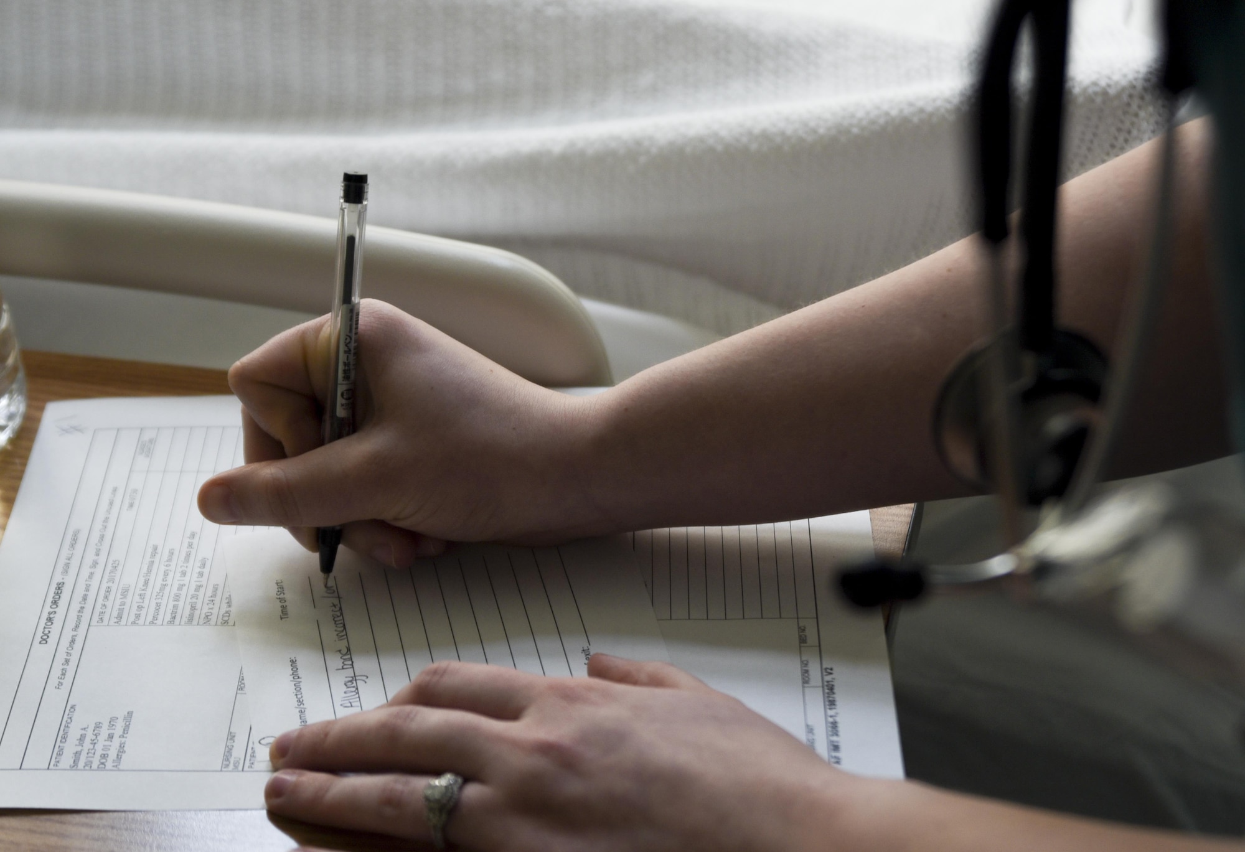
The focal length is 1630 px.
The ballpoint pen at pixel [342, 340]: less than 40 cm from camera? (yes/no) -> no
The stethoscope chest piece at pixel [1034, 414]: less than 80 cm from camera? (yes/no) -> yes
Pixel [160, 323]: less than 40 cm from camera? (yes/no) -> no
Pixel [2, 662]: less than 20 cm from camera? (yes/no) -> no
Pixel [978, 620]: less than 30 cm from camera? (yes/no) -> no
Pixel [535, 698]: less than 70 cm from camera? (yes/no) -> yes
